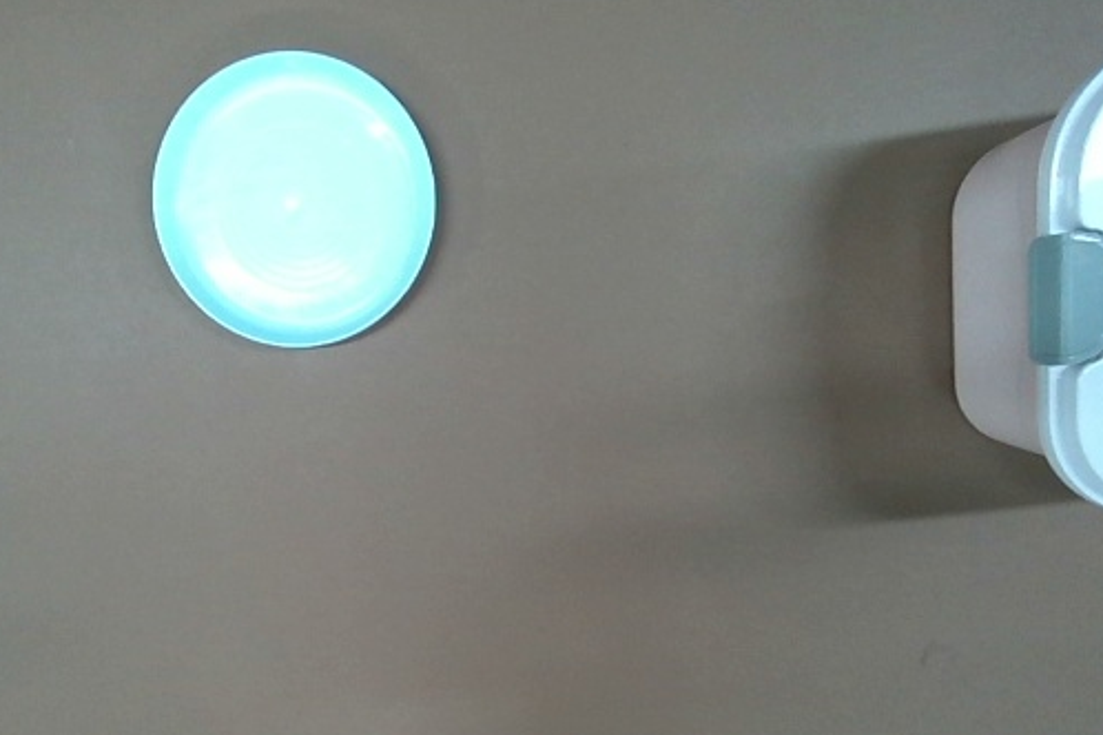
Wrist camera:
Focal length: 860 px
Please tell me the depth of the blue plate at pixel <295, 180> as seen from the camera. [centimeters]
about 56.5 centimeters
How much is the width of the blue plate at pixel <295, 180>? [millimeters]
about 185 millimeters
